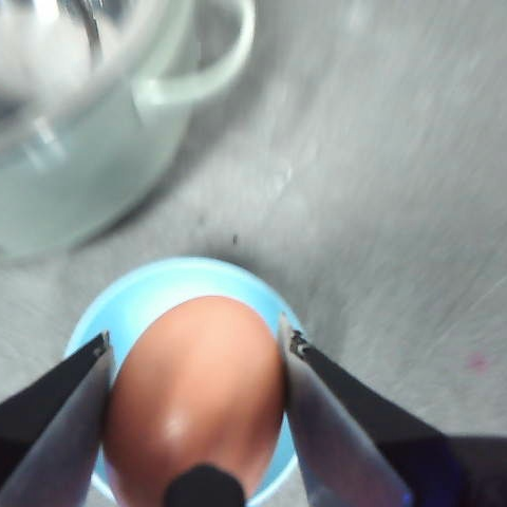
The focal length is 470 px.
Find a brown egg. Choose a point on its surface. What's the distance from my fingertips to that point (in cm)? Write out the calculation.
Where the fingertips would meet: pixel (197, 343), depth ≈ 13.4 cm
Brown egg: pixel (196, 398), depth ≈ 10.0 cm
Ahead = object depth - fingertip depth = 10.0 - 13.4 = -3.4 cm
Right of the fingertips ≈ 0.0 cm
Down from the fingertips ≈ 0.5 cm
Total distance = √(ahead² + right² + down²) = √((-3.4)² + 0.0² + 0.5²) = 3.4 cm
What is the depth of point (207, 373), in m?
0.104
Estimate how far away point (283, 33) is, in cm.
33.4
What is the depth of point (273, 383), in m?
0.112
